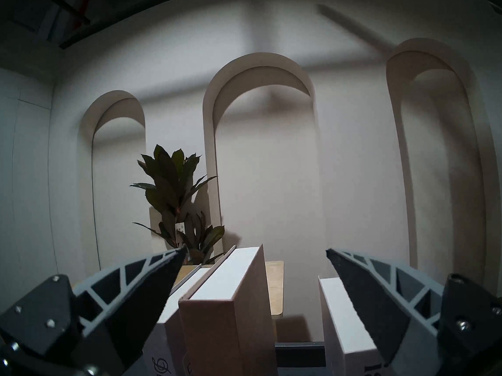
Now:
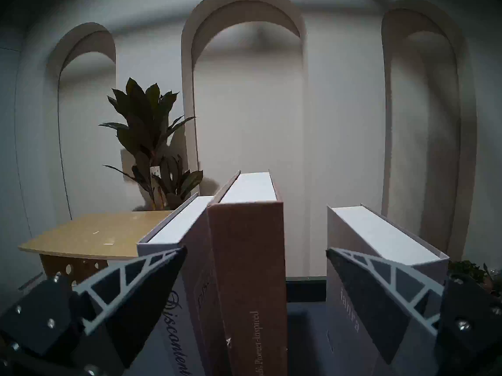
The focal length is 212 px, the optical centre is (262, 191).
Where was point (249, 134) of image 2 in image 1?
[268, 187]
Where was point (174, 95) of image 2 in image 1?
[197, 158]
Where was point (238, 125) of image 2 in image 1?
[258, 179]
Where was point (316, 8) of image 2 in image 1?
[321, 66]
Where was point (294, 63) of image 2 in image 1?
[306, 119]
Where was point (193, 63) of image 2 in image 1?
[214, 127]
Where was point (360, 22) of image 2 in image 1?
[364, 73]
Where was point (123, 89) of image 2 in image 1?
[151, 154]
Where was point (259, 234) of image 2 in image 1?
[217, 324]
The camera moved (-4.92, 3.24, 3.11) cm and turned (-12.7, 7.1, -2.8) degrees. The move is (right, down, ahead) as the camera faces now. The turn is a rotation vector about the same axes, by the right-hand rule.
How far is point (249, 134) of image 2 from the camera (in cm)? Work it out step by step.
Match in image 1: (268, 187)
Lens distortion: small
Corrected for the turn = (268, 187) rotated by (12.7, -7.1, 2.8) degrees = (243, 138)
Parallax in x = 243 - 249 = -6 px, too small to triangulate
Depth by eye ≈ 152.6 cm
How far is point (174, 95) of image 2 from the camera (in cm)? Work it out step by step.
Match in image 1: (197, 158)
Lens distortion: small
Corrected for the turn = (197, 158) rotated by (12.7, -7.1, 2.8) degrees = (165, 100)
Parallax in x = 165 - 174 = -9 px, too small to triangulate
Depth by eye ≈ 114.2 cm
